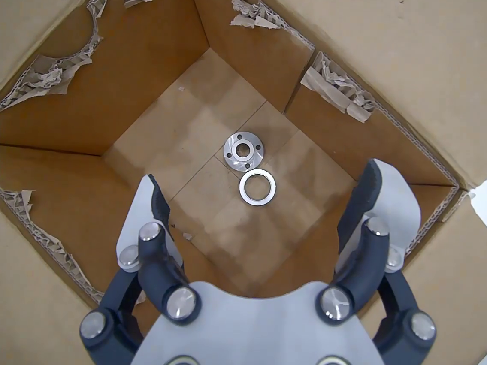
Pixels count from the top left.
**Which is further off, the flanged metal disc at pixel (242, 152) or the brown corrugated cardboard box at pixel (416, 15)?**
the flanged metal disc

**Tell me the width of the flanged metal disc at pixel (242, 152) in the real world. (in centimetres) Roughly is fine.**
6 centimetres

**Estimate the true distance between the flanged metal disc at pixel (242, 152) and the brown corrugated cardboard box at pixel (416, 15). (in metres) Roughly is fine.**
0.24 metres

